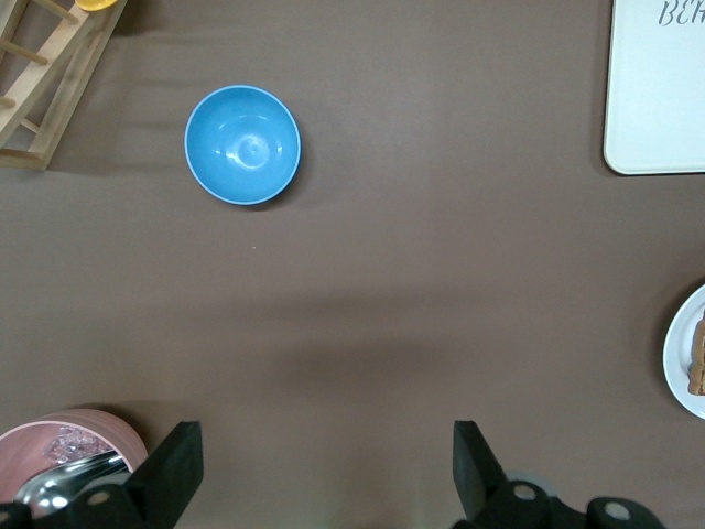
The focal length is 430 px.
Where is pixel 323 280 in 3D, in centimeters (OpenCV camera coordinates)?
(-4.4, 1.4, 57.0)

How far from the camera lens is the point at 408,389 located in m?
0.597

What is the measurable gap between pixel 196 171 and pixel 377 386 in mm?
365

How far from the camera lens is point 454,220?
558mm

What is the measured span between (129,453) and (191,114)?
433 millimetres

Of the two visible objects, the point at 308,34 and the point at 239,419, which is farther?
the point at 239,419

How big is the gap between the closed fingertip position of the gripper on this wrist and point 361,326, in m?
0.418

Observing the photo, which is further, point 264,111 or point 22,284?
point 22,284

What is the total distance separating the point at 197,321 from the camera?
1.898ft

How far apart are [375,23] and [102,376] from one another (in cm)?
59.1

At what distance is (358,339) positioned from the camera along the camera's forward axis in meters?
0.584

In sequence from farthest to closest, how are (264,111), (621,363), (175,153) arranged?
(621,363)
(175,153)
(264,111)

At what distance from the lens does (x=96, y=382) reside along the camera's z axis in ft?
1.943

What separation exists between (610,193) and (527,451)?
0.378 m

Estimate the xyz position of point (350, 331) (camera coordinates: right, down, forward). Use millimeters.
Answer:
(-7, 84, 582)

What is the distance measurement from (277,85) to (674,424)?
0.724 meters

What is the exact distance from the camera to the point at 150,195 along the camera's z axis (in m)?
0.550

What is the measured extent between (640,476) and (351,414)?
43.8cm

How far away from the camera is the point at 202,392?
1.955 ft

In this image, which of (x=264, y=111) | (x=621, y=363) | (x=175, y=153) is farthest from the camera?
(x=621, y=363)

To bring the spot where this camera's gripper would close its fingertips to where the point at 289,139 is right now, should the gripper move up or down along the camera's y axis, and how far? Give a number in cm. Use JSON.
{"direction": "up", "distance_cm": 21.9}

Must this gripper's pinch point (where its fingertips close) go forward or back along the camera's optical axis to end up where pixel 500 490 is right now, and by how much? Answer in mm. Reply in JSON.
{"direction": "back", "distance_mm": 57}

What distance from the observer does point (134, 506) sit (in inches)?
4.10

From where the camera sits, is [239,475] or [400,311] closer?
[400,311]

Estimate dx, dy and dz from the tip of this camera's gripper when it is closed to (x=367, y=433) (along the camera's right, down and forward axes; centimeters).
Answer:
(2.6, 17.2, 44.3)

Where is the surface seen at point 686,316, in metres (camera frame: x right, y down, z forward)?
(0.442, 0.063, 0.565)

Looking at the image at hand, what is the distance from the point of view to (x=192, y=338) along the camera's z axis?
583 millimetres
